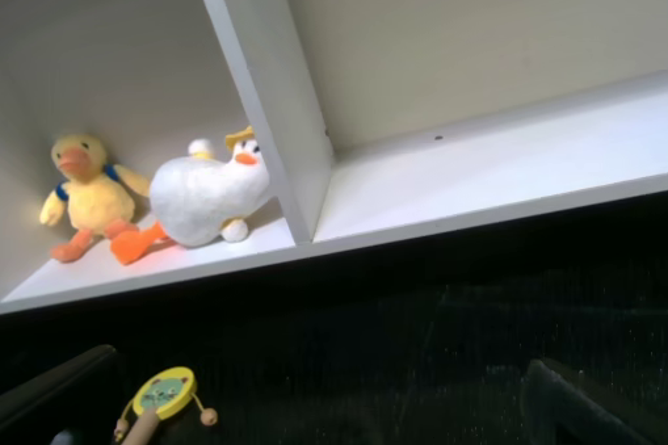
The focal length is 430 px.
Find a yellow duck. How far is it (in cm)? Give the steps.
Position in the image: (101, 206)
Edges: (85, 251), (104, 148)
Size in the image = sqrt((104 - 85)**2 + (251 - 148)**2) = 105 px
Real size ~ 11.2 cm
Distance = focal length * real size / size in the image = 430 * 11.2 / 105 = 45.9 cm
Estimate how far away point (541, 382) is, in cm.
9.2
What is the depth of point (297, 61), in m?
0.401
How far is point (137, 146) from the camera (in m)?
0.478
